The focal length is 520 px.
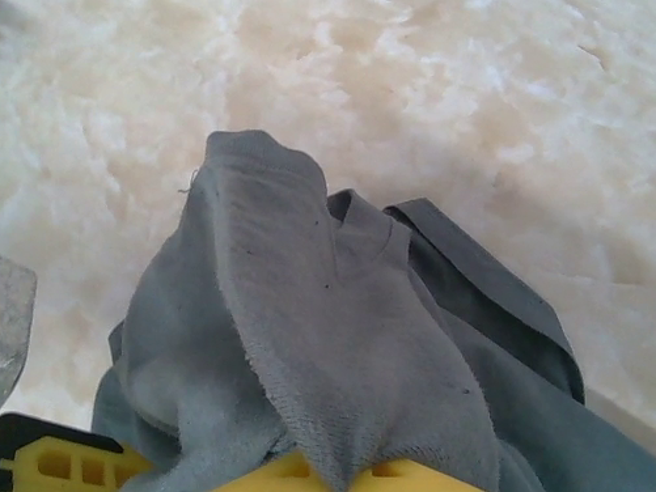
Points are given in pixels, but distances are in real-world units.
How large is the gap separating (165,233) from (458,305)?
0.649 ft

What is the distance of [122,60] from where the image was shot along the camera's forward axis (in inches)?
16.21

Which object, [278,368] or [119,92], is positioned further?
[119,92]

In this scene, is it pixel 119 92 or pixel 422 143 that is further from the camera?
pixel 119 92

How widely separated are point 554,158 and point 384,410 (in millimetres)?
312

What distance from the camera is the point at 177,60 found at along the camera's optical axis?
1.337ft

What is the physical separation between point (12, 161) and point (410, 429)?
1.298ft

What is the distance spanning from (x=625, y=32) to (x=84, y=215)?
1.357 feet

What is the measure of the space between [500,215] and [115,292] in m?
0.256

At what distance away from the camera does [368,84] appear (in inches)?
15.15

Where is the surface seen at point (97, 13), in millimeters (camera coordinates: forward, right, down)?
(433, -189, -190)

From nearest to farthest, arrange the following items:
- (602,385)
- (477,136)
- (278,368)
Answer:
(278,368) < (602,385) < (477,136)

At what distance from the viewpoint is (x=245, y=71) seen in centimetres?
39.8

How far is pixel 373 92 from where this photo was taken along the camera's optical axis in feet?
1.252

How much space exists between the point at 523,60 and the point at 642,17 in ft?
0.324

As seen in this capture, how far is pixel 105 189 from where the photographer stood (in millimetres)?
367

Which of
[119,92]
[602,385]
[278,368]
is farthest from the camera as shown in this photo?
[119,92]

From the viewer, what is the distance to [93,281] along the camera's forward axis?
34.0cm

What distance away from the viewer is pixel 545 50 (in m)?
0.384

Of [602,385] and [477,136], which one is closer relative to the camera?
[602,385]

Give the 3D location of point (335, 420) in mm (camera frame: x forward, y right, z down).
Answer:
(79, 1, 27)

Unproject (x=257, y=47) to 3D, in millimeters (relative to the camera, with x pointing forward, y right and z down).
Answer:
(406, -54, -152)

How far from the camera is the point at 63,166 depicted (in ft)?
1.237
